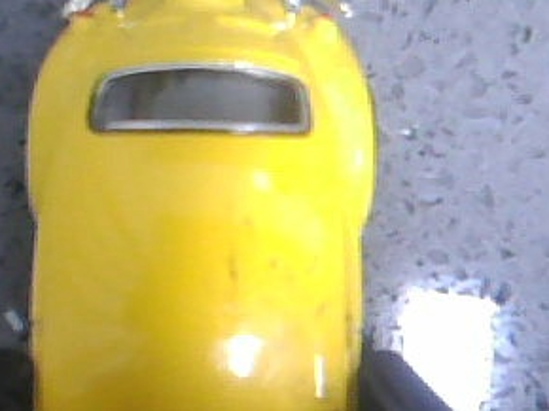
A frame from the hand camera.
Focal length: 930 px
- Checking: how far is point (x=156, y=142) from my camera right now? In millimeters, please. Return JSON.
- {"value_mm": 98}
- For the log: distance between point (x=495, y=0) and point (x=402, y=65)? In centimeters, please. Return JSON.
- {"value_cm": 1.8}
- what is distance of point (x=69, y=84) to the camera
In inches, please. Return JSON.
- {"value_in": 4.1}
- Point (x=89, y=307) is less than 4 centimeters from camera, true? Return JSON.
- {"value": false}
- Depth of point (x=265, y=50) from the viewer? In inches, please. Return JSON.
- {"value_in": 4.1}
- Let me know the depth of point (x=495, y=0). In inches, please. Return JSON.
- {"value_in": 6.1}
